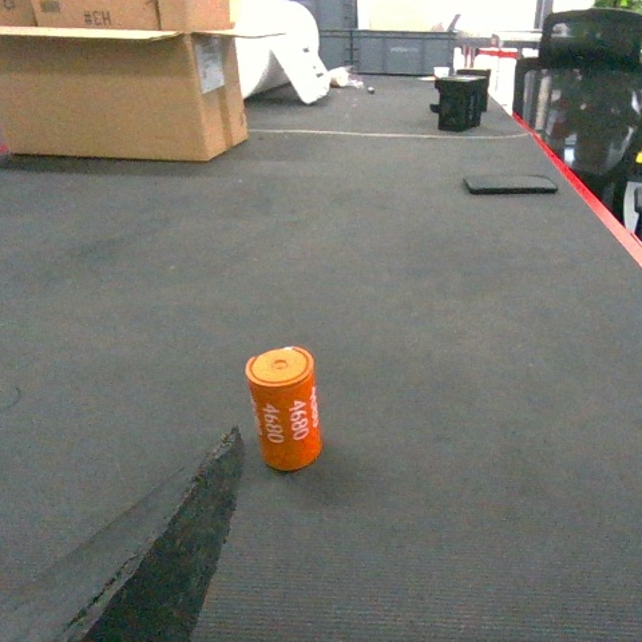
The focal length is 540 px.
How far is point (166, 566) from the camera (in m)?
0.074
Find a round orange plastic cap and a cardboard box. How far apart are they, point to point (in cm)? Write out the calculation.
Round orange plastic cap: at (285, 367), depth ≈ 35.8 cm
Cardboard box: at (166, 92), depth ≈ 107.2 cm
Difference in the image plane ≈ 63.8 cm
Depth difference = 107.2 - 35.8 = 71.4 cm
Total distance = √(difference in the image plane² + depth difference²) = √(63.8² + 71.4²) = 95.8 cm
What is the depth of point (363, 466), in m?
0.390
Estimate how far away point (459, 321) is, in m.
0.578
